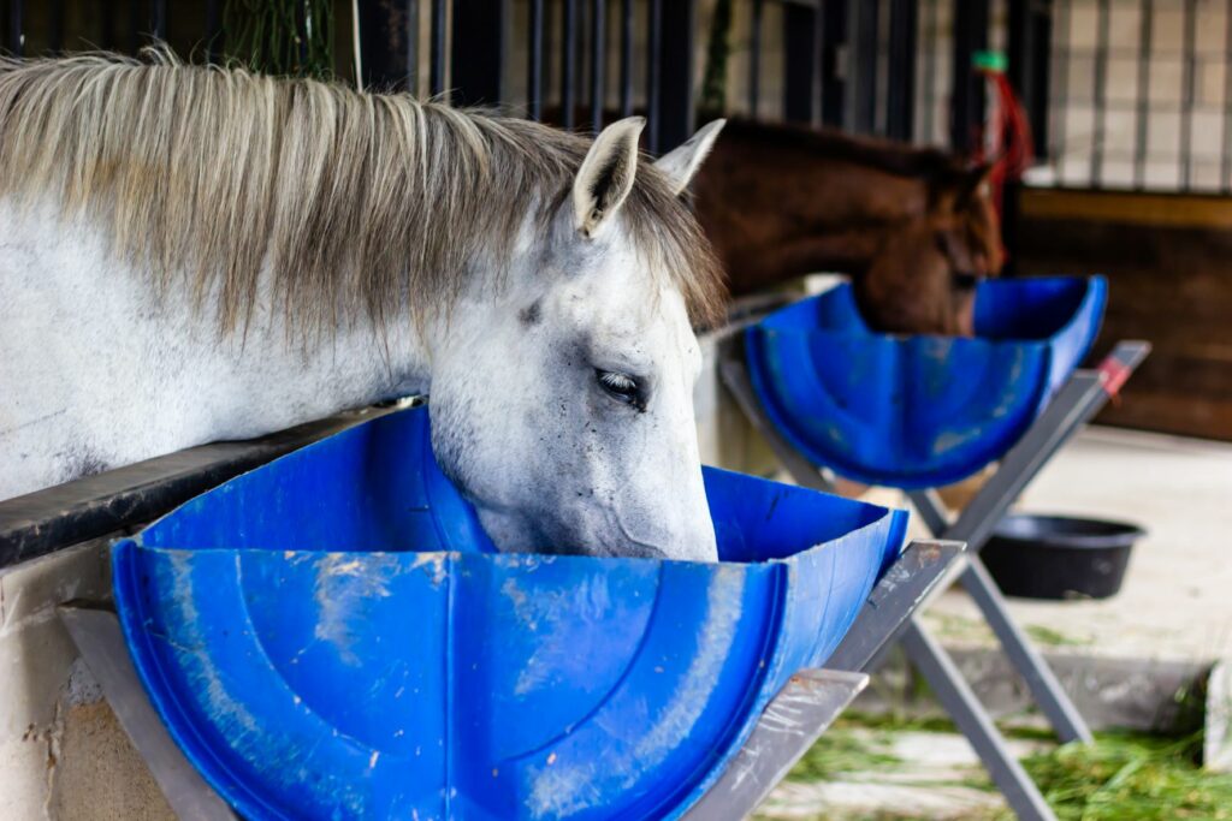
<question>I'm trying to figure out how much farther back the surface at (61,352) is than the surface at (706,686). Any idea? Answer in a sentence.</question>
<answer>Depth difference is 0.39 m.</answer>
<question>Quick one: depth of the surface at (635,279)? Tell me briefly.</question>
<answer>Roughly 2.84 m.</answer>
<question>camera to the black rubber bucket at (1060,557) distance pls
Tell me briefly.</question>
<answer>Close to 4.83 m.</answer>
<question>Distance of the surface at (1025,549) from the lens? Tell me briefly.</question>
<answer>Depth: 4.85 m.</answer>
